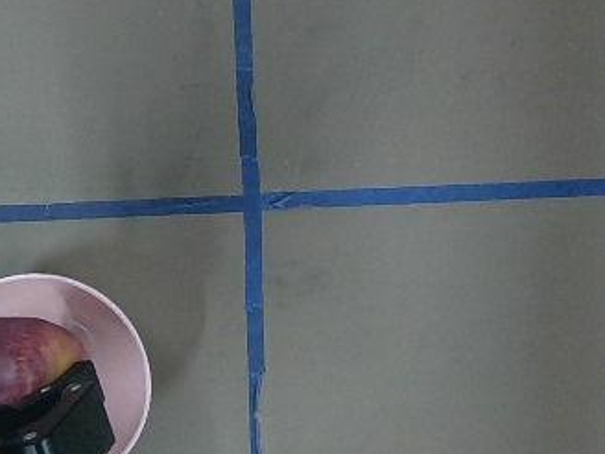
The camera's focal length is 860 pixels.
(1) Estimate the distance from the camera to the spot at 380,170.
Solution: 50.0 cm
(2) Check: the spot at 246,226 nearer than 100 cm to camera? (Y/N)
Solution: Y
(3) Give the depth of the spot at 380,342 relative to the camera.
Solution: 50.9 cm
